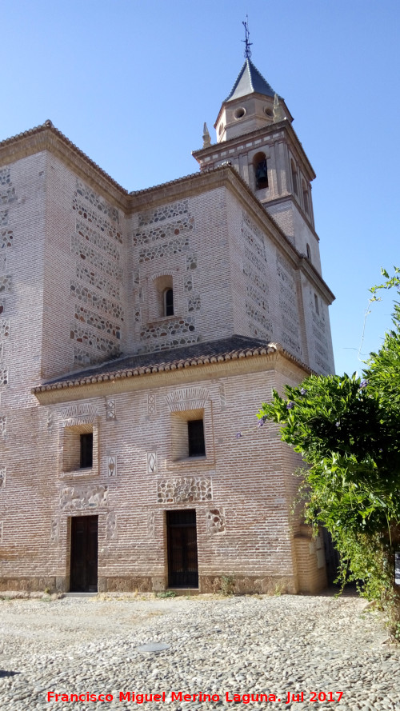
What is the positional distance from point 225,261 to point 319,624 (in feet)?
29.3

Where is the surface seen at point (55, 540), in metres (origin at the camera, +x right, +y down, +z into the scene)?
(-2.80, 3.58, 10.53)

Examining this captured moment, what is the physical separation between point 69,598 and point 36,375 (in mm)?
4511

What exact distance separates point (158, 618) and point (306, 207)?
18.7 m

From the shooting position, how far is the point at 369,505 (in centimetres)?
524

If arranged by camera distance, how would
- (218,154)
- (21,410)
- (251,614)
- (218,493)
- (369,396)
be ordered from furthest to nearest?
1. (218,154)
2. (21,410)
3. (218,493)
4. (251,614)
5. (369,396)

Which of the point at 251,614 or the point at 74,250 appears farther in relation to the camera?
the point at 74,250

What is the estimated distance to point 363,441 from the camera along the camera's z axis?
15.7 feet

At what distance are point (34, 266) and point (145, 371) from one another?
13.3ft

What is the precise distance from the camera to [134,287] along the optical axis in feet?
48.9

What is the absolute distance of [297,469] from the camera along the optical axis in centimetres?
830

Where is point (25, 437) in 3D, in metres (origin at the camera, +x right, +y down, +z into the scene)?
(-3.67, 1.73, 11.39)

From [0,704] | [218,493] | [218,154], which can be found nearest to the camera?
[0,704]

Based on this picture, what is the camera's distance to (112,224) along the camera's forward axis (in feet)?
48.9

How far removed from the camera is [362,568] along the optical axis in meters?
5.59

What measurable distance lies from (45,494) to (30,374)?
2591 mm

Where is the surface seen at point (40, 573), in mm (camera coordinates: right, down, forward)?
(-3079, 4213, 10477)

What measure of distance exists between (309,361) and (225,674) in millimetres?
14414

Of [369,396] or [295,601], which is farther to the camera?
[295,601]

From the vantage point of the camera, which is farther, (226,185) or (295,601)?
(226,185)

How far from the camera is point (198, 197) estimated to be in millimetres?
14312

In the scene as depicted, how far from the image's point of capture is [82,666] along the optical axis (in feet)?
16.5

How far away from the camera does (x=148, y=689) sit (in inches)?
169
